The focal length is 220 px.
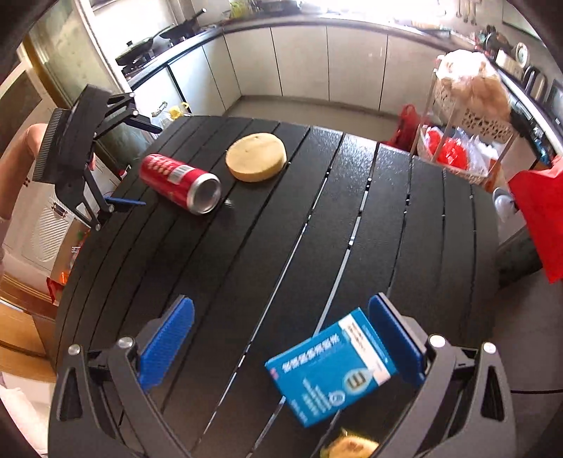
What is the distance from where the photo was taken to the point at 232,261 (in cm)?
30.3

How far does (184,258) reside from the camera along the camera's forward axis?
12.42 inches

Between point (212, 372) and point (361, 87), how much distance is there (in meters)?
1.878

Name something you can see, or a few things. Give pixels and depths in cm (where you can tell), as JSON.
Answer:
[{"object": "blue box", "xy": [332, 366], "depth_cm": 19.1}, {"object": "red bag", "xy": [541, 212]}, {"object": "wire rack", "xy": [468, 116]}, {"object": "can", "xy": [177, 183], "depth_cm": 29.7}, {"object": "small yellowish scrap", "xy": [348, 446]}]

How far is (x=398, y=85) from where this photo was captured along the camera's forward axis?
1.165 m

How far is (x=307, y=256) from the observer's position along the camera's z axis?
11.46 inches

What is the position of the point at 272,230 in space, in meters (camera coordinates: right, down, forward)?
(-0.012, -0.010, 0.317)

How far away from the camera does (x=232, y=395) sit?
219mm

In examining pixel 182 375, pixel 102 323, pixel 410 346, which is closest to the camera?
pixel 410 346

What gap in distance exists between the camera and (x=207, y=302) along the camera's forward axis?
28.1cm

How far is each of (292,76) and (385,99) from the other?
2.594ft

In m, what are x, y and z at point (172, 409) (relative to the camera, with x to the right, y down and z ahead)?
(-0.153, 0.243, 0.209)

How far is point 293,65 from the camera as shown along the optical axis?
138.4 centimetres

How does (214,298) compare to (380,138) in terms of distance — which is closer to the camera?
(214,298)

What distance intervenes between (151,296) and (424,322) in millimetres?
397

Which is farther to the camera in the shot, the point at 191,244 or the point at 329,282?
the point at 191,244

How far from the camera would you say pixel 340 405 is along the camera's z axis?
6.58 inches

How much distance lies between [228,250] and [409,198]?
29.6cm
